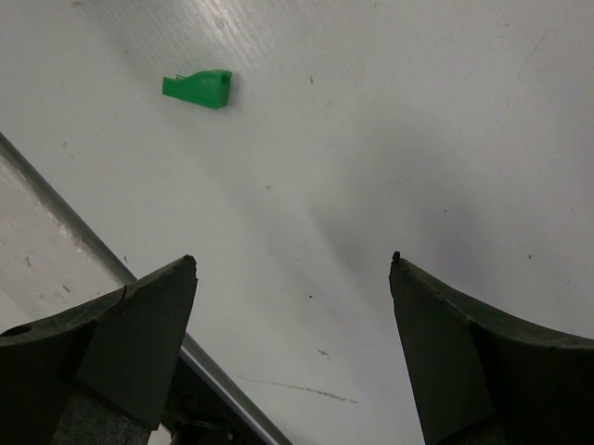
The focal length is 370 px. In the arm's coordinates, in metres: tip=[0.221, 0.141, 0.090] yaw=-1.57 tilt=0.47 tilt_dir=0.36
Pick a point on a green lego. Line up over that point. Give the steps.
Green lego: at (197, 88)
Going straight down, the gripper lands at: (321, 195)
Offset right in the image ≈ -0.065 m
Offset up in the image ≈ 0.062 m
Image right, in the arm's axes = (cos(yaw), sin(yaw)) = (cos(-1.57), sin(-1.57)) = (0.001, -1.000)
Image up, in the arm's axes = (-sin(yaw), cos(yaw)) = (1.000, 0.001)
Move = offset right × image right + offset up × image up = -0.065 × (0.001, -1.000) + 0.062 × (1.000, 0.001) = (0.062, 0.065) m
New position = tip + move = (0.221, 0.141) + (0.062, 0.065) = (0.283, 0.206) m
Length of the move = √(0.062² + 0.065²) = 0.090 m
Already lined up (within 0.02 m)? 0.090 ≥ 0.02, so no
